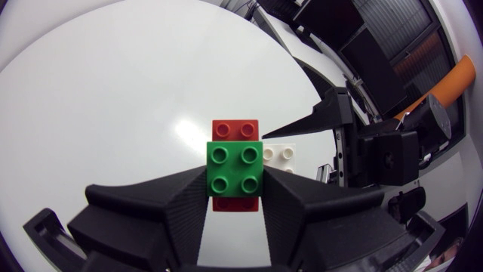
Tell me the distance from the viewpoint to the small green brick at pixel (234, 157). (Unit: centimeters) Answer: 9.8 centimetres
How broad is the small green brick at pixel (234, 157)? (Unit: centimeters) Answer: 3.2 centimetres
